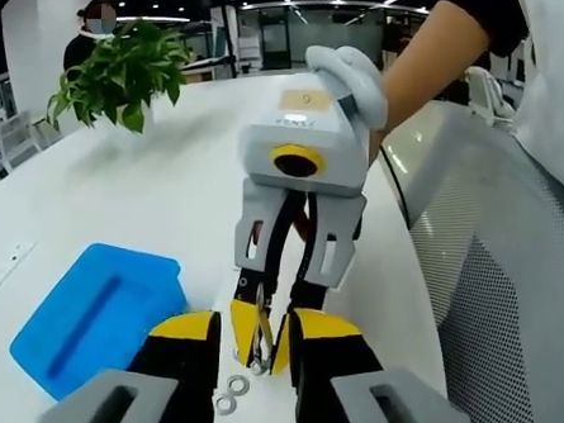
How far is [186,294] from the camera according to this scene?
0.259m

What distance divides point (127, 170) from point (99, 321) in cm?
39.8

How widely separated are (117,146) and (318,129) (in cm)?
74.0

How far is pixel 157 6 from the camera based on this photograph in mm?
3590

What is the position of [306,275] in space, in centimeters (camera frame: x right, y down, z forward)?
(1.5, 4.0, 16.3)

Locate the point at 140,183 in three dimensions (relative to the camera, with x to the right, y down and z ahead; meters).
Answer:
(-0.274, -0.052, 0.465)

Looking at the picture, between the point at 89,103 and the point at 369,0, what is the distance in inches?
240.18

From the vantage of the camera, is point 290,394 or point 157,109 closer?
point 290,394

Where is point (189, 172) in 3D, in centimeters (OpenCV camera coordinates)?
(-17.6, -7.3, 48.5)

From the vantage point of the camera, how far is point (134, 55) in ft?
1.491

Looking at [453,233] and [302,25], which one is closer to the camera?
[453,233]

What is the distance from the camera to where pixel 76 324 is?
201 mm

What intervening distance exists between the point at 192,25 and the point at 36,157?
17.178 ft

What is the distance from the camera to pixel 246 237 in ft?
0.584

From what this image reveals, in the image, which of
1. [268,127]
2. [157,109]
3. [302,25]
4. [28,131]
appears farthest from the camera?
[302,25]

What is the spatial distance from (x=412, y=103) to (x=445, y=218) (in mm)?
171

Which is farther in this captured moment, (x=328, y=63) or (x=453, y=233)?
(x=453, y=233)

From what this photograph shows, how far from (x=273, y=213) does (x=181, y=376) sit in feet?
0.419

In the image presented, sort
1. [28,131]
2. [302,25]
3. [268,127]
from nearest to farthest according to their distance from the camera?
[268,127] < [28,131] < [302,25]

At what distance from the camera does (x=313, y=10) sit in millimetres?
4372

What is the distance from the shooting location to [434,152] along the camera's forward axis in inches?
12.90

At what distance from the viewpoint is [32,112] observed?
1.778 meters

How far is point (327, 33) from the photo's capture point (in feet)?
15.097
